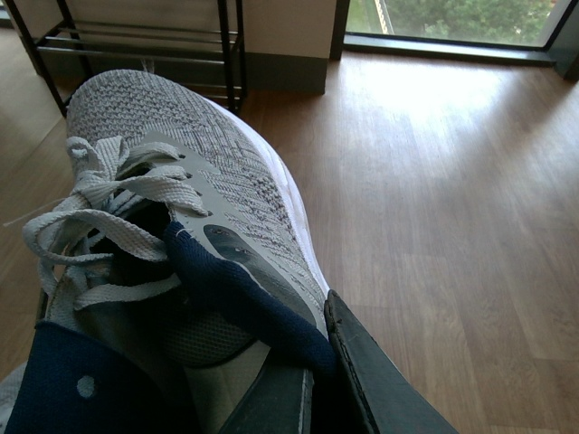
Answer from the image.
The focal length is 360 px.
- the spot at pixel (325, 351) range from camera (inches): 3
- the spot at pixel (180, 355) depth (inches): 5
- Distance (the spot at pixel (201, 187), the spot at pixel (325, 351)) (inches): 3
